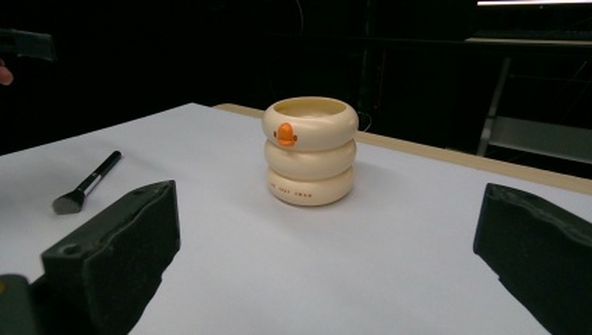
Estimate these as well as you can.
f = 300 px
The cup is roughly 10 cm across.
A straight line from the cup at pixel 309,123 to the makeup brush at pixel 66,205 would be 28 cm long.
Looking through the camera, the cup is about 28 cm away.
